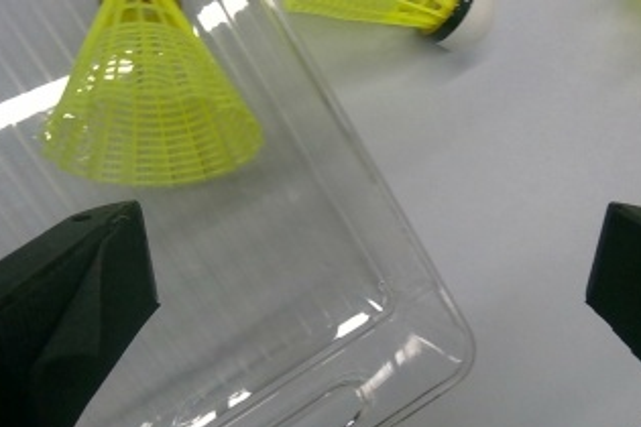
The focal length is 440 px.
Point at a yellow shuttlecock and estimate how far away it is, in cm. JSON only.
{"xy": [153, 127], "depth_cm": 16.3}
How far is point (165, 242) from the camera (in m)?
0.176
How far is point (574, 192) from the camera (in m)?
0.211
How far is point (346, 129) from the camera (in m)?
0.186
